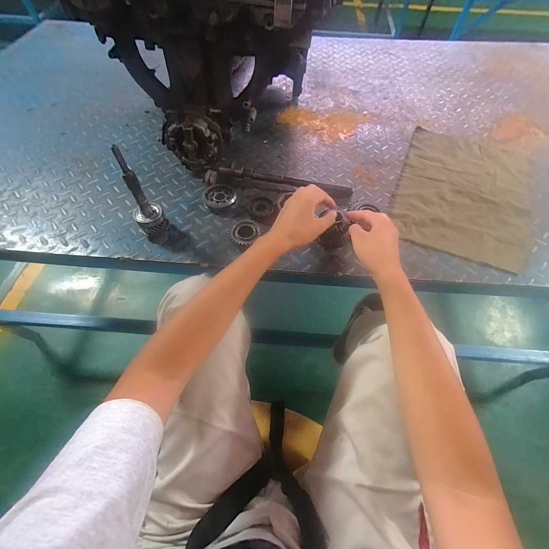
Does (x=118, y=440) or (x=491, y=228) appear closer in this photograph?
(x=118, y=440)

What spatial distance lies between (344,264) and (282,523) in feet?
1.311

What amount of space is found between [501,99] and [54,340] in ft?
6.443

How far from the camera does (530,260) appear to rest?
49.8 centimetres

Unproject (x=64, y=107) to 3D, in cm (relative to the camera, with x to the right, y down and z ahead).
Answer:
(-62.2, -49.6, 77.9)

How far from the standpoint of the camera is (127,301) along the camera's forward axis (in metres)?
1.303

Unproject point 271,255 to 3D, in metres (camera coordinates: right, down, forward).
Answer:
(-0.004, -0.028, 0.382)

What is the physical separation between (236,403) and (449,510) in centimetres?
26.8

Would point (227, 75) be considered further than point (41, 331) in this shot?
No

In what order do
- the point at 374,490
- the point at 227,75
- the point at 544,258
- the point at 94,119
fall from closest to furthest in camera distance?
the point at 374,490, the point at 544,258, the point at 227,75, the point at 94,119

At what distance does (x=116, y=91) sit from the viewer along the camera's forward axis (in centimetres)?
82.4

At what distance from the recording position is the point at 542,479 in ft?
2.926

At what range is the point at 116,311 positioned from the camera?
1.279 metres

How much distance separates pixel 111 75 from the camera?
84.2 centimetres

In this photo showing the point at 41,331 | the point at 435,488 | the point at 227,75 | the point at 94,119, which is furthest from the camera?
the point at 41,331

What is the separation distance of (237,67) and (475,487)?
112.7 centimetres

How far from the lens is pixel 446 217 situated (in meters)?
0.553

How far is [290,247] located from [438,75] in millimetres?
924

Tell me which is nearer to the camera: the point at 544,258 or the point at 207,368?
the point at 207,368

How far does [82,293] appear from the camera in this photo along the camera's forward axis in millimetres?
1334

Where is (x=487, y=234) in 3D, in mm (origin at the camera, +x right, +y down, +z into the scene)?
(428, -81, 528)

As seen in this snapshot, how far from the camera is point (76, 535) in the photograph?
0.565 ft

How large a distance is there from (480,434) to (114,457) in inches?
13.74
